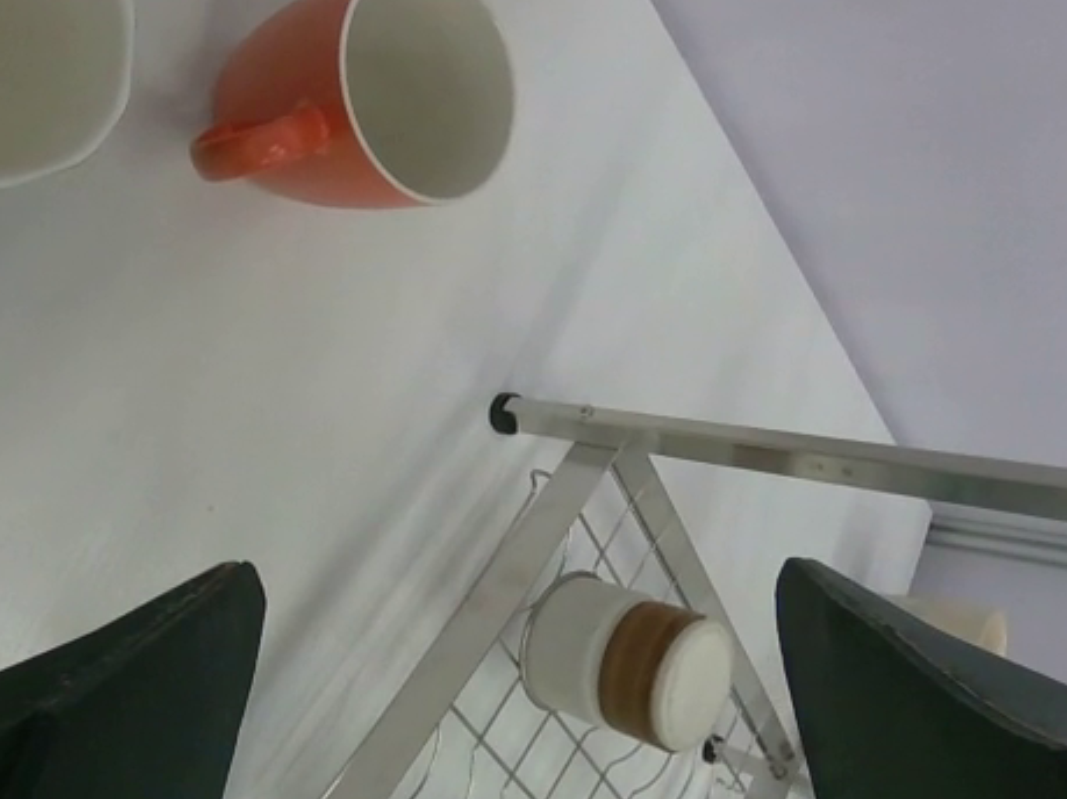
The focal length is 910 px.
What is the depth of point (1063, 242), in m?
0.610
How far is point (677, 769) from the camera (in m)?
0.693
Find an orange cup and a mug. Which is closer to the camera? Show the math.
Orange cup: at (407, 38), depth ≈ 34.2 cm
Mug: at (614, 658), depth ≈ 43.0 cm
Compare the depths: 34.2 < 43.0
Closer: orange cup
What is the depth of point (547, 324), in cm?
52.4
